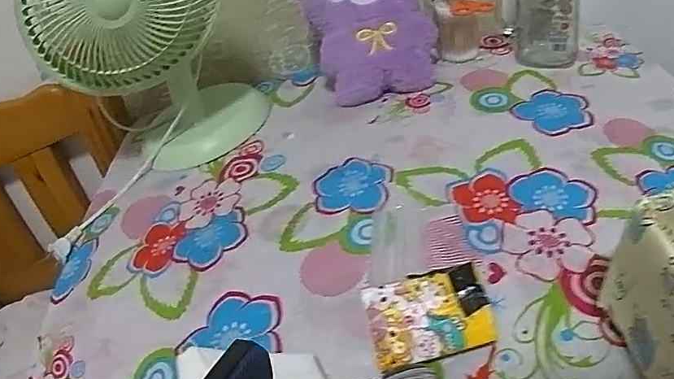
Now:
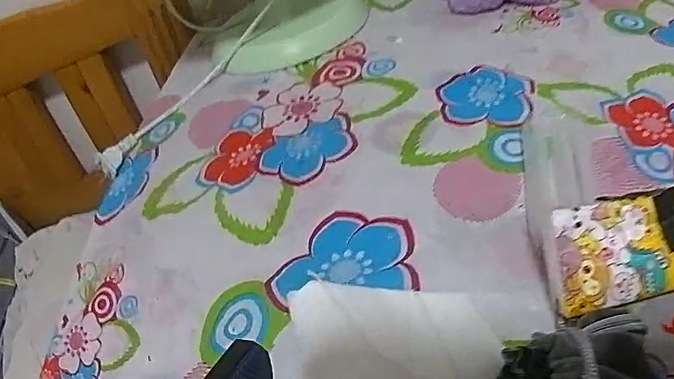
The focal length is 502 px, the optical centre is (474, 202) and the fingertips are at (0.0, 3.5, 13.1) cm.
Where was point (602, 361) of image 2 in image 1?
out of view
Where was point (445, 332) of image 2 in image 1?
out of view
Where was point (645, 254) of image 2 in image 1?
[442, 320]
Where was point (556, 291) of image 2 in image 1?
[374, 351]
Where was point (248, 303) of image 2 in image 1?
[162, 365]
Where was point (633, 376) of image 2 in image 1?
out of view
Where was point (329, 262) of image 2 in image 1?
[220, 332]
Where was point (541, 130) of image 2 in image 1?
[390, 216]
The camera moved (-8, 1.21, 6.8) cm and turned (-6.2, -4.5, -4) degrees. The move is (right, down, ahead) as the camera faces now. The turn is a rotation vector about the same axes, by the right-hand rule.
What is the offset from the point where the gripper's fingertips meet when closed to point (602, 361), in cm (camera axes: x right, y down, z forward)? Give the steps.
Match in image 1: out of view, so can't triangulate
Depth by eye ~ 18.9 cm
Right of the camera ~ 5.1 cm
Down from the camera ~ 6.4 cm
Offset = (right, down, depth) - fingertips = (5.1, 6.4, 18.9) - (0.0, 3.5, 13.1) = (5.1, 2.9, 5.8) cm
Would closing now pinch that exact spot? no
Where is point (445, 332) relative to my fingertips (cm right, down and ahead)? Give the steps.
Match in image 1: out of view, so can't triangulate
Depth by eye ~ 20.5 cm
Right of the camera = (x - centre x) * depth / focal length = (445 - 474) * 20.5 / 502 = -1.2 cm
Down from the camera = (y - centre y) * depth / focal length = (332 - 202) * 20.5 / 502 = 5.3 cm
Offset = (right, down, depth) - fingertips = (-1.2, 5.3, 20.5) - (0.0, 3.5, 13.1) = (-1.2, 1.8, 7.4) cm
Would closing now pinch that exact spot? no
